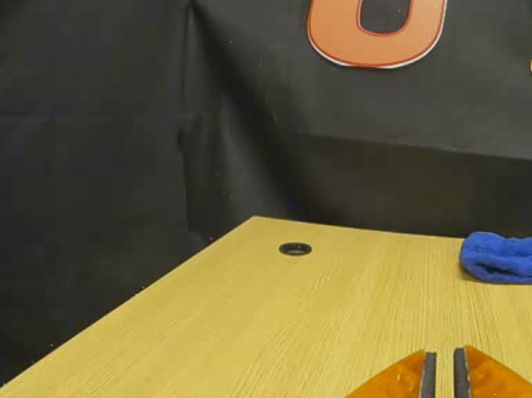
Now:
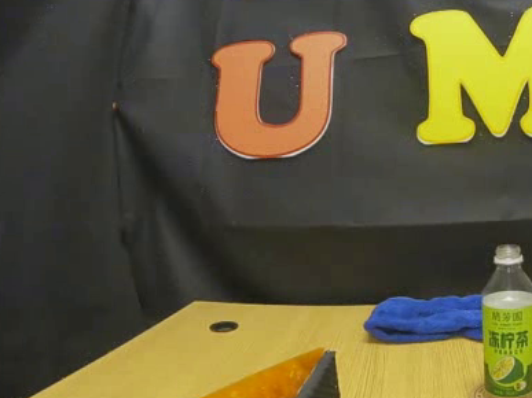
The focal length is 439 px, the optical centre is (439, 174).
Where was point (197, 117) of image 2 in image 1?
[287, 15]
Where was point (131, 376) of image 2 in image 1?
[193, 313]
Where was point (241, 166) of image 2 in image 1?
[331, 72]
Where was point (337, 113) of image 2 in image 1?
[448, 31]
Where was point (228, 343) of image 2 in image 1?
[303, 271]
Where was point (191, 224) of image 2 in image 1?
[262, 132]
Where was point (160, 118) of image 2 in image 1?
[242, 15]
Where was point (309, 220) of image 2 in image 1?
[402, 140]
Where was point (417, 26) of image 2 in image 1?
out of view
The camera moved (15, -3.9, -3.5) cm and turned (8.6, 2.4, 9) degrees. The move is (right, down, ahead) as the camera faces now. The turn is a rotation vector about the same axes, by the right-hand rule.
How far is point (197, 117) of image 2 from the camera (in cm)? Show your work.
In image 1: (287, 15)
Lens distortion: too large to triangulate
Depth by eye ≈ 85.5 cm
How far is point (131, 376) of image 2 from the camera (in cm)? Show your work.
In image 1: (193, 313)
Lens distortion: too large to triangulate
Depth by eye ≈ 42.8 cm
